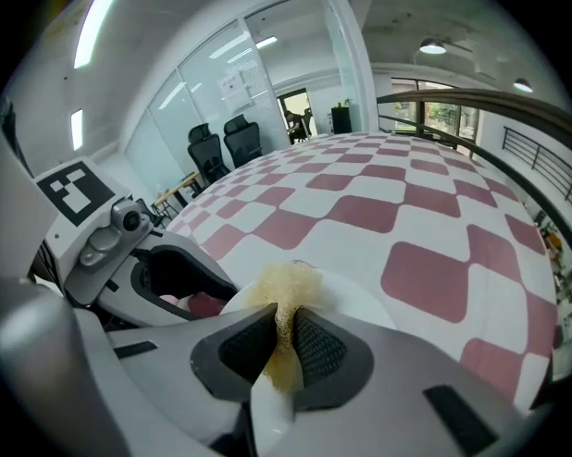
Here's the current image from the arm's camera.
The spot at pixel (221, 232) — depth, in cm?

24.9cm

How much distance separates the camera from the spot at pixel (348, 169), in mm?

277mm

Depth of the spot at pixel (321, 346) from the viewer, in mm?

62mm

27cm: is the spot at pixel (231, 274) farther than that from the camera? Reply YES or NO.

NO

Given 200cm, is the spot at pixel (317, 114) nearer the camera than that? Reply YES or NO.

NO

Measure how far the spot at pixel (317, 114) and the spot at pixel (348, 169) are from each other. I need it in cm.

410.1cm

